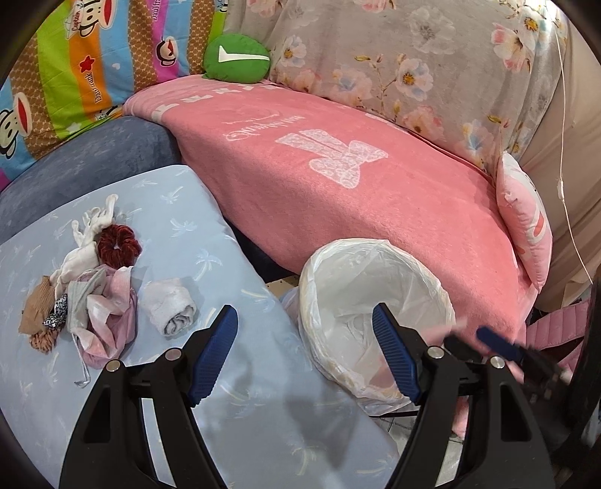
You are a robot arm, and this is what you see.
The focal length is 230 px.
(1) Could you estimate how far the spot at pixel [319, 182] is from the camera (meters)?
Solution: 0.410 m
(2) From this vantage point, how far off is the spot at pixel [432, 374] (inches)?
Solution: 2.6 in
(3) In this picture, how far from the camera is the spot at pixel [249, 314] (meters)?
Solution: 0.261 m
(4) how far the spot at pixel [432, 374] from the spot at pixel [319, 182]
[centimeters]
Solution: 38.0 cm
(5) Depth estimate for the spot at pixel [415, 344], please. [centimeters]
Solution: 8.3 cm
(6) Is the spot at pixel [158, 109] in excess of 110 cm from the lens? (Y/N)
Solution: N
